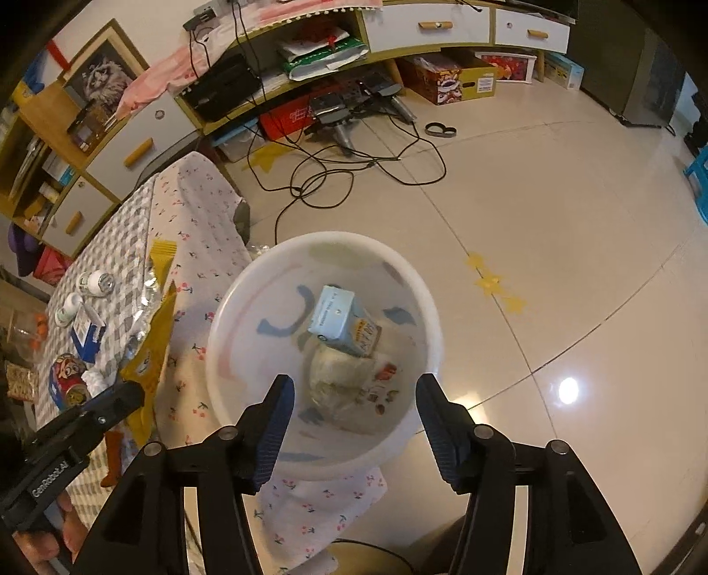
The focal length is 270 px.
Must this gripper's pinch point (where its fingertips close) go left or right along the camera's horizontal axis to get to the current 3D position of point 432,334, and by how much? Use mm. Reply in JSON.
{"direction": "right", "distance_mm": 46}

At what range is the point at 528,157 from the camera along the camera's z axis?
0.553 m

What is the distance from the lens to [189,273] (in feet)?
0.808

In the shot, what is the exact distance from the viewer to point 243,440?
73mm

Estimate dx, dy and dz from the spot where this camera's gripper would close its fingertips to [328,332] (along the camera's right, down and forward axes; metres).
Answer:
(-0.026, -0.017, 0.120)

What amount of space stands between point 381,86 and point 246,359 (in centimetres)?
82.6

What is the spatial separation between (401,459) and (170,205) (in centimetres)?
53.6

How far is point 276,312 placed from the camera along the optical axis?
27.0cm

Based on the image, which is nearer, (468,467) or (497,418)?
(468,467)

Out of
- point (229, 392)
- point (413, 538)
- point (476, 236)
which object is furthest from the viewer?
point (476, 236)

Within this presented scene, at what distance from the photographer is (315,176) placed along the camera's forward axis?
0.659 meters

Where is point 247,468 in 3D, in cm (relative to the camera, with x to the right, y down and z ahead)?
(-3.1, 4.5, 6.4)

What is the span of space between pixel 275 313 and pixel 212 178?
0.359 metres

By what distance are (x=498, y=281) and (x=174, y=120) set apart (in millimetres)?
906

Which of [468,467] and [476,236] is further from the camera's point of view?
[476,236]

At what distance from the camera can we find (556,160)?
1.753 ft

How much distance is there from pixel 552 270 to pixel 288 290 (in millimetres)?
518

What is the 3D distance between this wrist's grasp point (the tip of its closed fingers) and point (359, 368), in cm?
20.7

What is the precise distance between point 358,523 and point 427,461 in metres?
0.177

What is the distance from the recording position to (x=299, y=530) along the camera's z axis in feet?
0.582

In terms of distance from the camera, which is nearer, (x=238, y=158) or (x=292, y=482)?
(x=292, y=482)

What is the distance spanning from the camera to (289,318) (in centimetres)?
29.2

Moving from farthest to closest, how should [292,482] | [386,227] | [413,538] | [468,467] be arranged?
[386,227] > [413,538] > [292,482] > [468,467]

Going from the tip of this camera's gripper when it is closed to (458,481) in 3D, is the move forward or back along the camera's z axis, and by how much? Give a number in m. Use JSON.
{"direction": "back", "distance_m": 0.065}

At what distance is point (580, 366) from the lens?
15.29 inches

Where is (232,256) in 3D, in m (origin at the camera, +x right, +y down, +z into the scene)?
(-0.182, -0.081, 0.371)

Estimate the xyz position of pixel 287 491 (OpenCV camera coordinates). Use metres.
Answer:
(-0.067, 0.177, 0.221)
